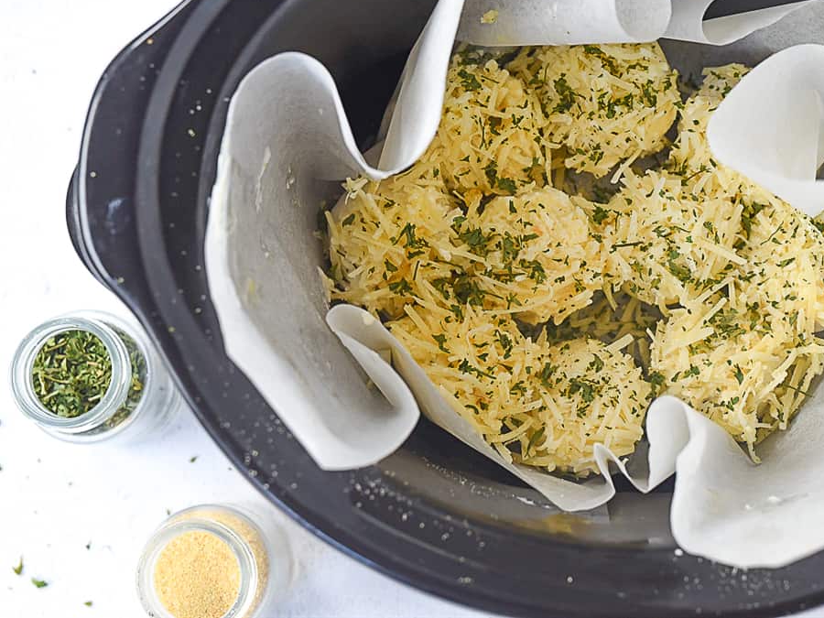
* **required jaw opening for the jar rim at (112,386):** 1.8 inches.
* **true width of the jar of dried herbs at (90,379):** 1.9 inches.
